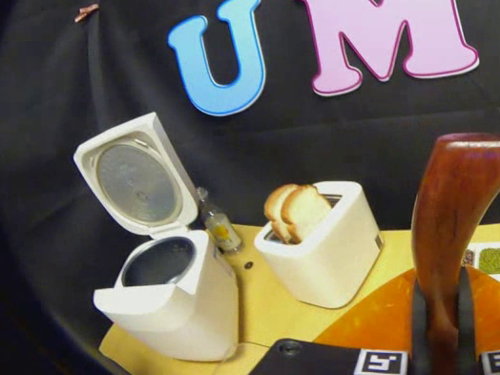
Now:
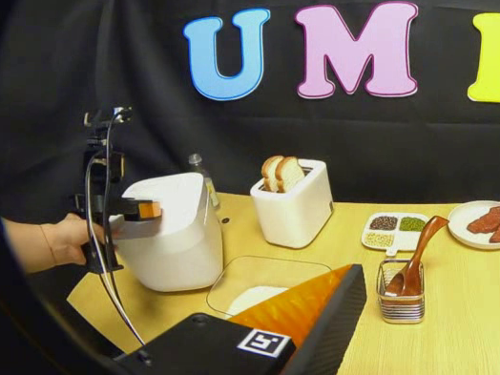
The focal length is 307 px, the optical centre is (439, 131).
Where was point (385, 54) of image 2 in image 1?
[423, 18]
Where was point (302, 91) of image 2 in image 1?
[319, 86]
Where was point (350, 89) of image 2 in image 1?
[384, 73]
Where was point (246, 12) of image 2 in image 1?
[232, 1]
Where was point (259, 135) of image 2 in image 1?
[277, 153]
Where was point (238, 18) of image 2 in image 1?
[223, 10]
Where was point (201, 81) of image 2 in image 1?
[198, 96]
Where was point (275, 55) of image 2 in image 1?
[276, 46]
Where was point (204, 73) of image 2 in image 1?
[199, 86]
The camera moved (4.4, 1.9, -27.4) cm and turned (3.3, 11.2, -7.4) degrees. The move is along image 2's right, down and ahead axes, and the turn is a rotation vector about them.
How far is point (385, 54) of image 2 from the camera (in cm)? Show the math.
Same point in image 1: (423, 18)
Lens distortion: too large to triangulate
Depth by eye ≈ 85.6 cm
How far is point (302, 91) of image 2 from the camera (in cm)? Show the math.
Same point in image 1: (319, 86)
Lens distortion: too large to triangulate
Depth by eye ≈ 85.6 cm
